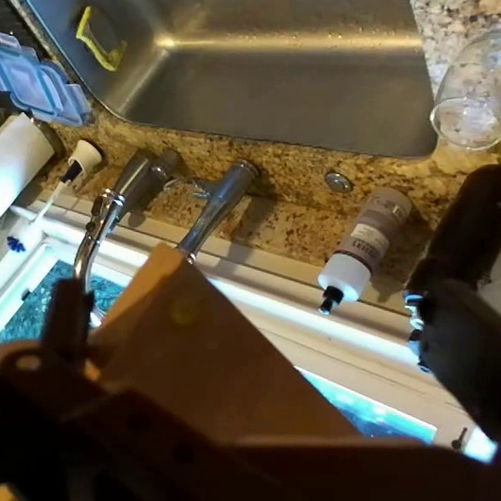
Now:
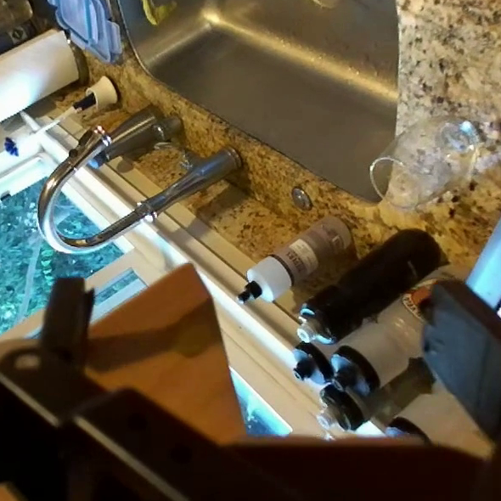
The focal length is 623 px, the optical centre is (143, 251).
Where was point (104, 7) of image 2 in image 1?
[58, 72]
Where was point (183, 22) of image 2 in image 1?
[140, 58]
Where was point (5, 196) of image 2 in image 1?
[26, 295]
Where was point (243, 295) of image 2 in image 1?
[324, 305]
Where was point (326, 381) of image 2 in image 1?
hidden
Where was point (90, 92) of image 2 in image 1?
[73, 161]
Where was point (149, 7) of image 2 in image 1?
[102, 55]
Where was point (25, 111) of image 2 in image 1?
[15, 204]
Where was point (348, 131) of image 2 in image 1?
[358, 96]
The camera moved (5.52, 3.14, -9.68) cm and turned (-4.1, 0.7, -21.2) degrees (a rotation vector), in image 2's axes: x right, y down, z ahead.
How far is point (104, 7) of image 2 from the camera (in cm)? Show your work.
Same point in image 1: (58, 72)
Lens distortion: small
With the camera's turn undone = (58, 72) rotated by (4.1, -0.7, 21.2) degrees = (129, 3)
Disparity in x = 129 − 104 = 25 px
Pixels from centre = 129 − 143 = -14 px
Depth = (focal length × move right − pixels from centre × move ahead) / disparity = (623 × 5.52 − (-14) × (-9.68)) / 25 = (3438.96 − 135.52) / 25 = 3303.44 / 25 = 132.1 cm
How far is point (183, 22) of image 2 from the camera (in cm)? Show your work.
Same point in image 1: (140, 58)
Lens distortion: small
With the camera's turn undone = (140, 58) rotated by (4.1, -0.7, 21.2) degrees = (212, 20)
Disparity in x = 212 − 183 = 29 px
Pixels from centre = 212 − 143 = 69 px
Depth = (focal length × move right − pixels from centre × move ahead) / disparity = (623 × 5.52 − 69 × (-9.68)) / 29 = (3438.96 − (-667.92)) / 29 = 4106.88 / 29 = 141.6 cm
